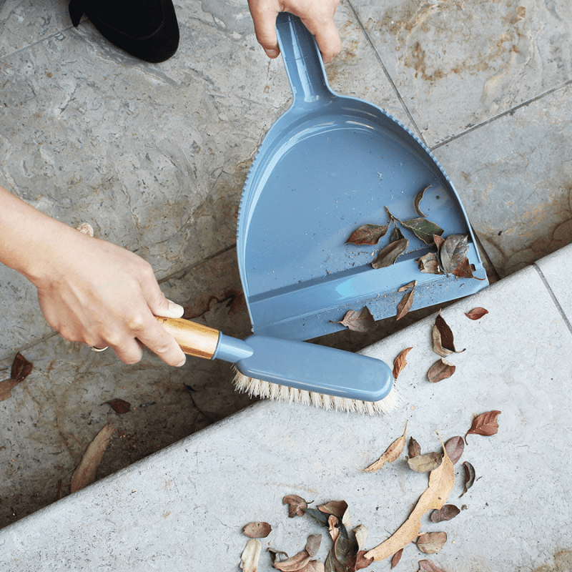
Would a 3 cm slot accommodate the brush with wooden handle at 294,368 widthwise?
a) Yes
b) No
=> b
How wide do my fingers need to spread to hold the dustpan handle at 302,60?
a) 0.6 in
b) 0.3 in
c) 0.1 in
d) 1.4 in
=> d
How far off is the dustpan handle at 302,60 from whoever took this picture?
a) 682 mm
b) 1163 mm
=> a
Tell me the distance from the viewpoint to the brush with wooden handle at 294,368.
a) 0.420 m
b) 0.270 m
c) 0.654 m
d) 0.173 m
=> c
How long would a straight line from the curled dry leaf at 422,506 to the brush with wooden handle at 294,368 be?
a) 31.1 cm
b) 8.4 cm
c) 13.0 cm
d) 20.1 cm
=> d
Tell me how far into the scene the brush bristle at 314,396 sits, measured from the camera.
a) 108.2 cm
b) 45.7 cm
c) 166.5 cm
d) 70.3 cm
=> d
